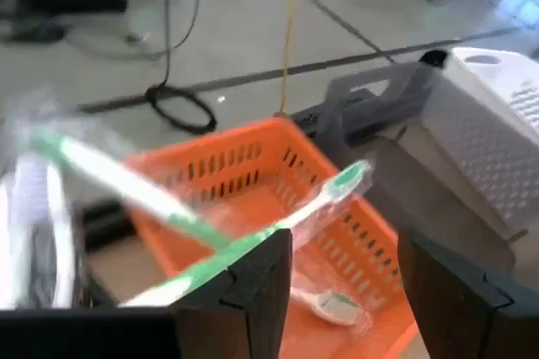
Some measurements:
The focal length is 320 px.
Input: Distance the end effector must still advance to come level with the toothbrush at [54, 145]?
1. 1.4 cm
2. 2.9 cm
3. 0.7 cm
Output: 2
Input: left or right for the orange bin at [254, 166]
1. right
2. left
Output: 2
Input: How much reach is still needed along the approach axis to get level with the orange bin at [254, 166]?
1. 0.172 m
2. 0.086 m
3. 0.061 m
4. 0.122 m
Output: 4
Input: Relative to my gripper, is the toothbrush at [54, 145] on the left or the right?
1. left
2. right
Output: 1
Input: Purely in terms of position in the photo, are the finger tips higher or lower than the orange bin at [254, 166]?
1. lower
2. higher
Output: 1
